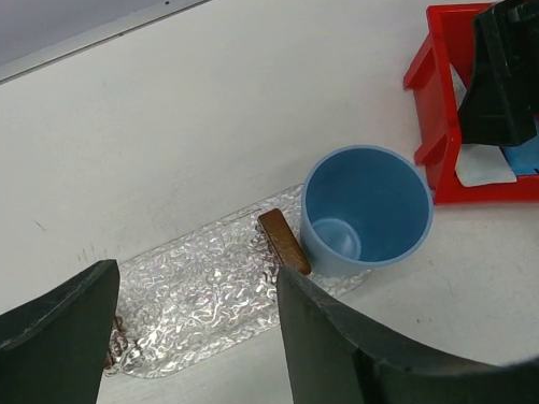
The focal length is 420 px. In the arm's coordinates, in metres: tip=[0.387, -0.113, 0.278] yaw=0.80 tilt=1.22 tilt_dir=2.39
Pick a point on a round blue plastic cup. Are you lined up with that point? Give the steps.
Round blue plastic cup: at (366, 208)
Spot straight below the gripper: (227, 333)
Offset right in the image: about 0.124 m
Offset up in the image: about 0.102 m
Image right, in the arm's axes = (cos(yaw), sin(yaw)) = (cos(0.80), sin(0.80)) = (0.697, 0.717)
Image up, in the arm's axes = (-sin(yaw), cos(yaw)) = (-0.717, 0.697)
Move = offset right * image right + offset up * image up = 0.124 * (0.697, 0.717) + 0.102 * (-0.717, 0.697) = (0.013, 0.160) m
Target = tip + move = (0.387, -0.113) + (0.013, 0.160) = (0.400, 0.047) m
Distance to move = sqrt(0.013^2 + 0.160^2) = 0.161 m
Lined up (within 0.02 m)? 0.161 >= 0.02, so no
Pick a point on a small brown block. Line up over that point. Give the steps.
Small brown block: at (284, 246)
Spot straight below the gripper: (227, 333)
Offset right in the image: about 0.048 m
Offset up in the image: about 0.060 m
Image right, in the arm's axes = (cos(yaw), sin(yaw)) = (cos(0.80), sin(0.80)) = (0.697, 0.717)
Image up, in the arm's axes = (-sin(yaw), cos(yaw)) = (-0.717, 0.697)
Move = offset right * image right + offset up * image up = 0.048 * (0.697, 0.717) + 0.060 * (-0.717, 0.697) = (-0.010, 0.076) m
Target = tip + move = (0.387, -0.113) + (-0.010, 0.076) = (0.377, -0.037) m
Distance to move = sqrt((-0.010)^2 + 0.076^2) = 0.077 m
Lined up before the move (within 0.02 m)? 0.077 >= 0.02, so no
